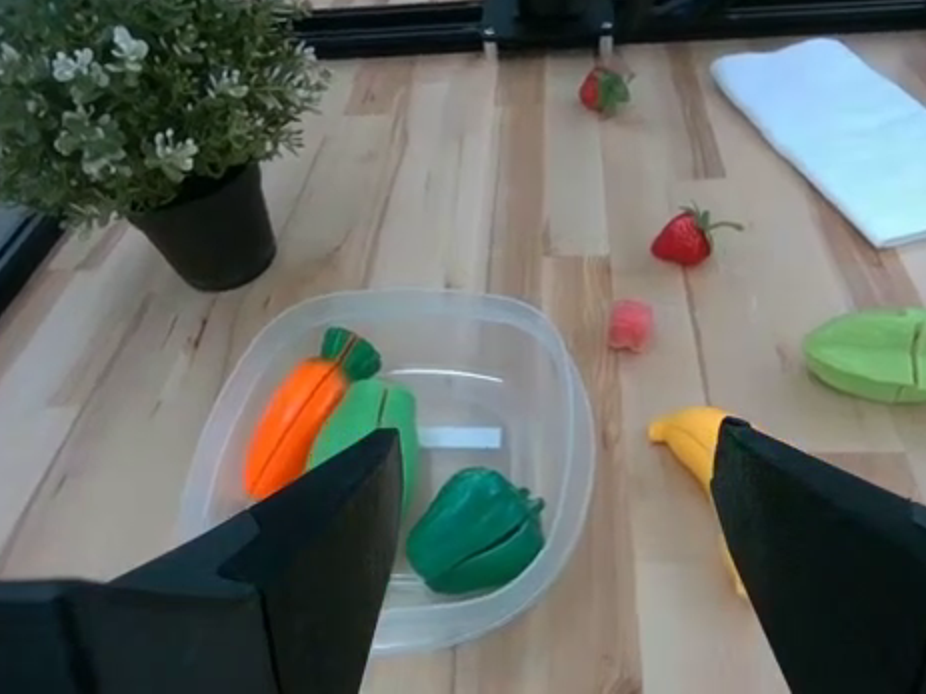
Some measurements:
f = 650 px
Knock the dark green pepper seen at (475, 543) into the potted plant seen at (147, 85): which way does the potted plant go on camera, left or right? left
Slicing the image top to bottom at a point between the carrot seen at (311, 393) and the dark green pepper seen at (475, 543), would the dark green pepper seen at (475, 543) be in the left or right half? right
If this photo were printed and then turned round through a half circle, which side would the potted plant be on, left or right? right
In a NumPy image array indexed as img[row, col] with row 0 at the top, is the row index of the potted plant larger than that of the carrot? no
Suppose a robot must pull the carrot, not push it, so it lines up with the image centre. Which side of the carrot should the gripper hold, left or right? right
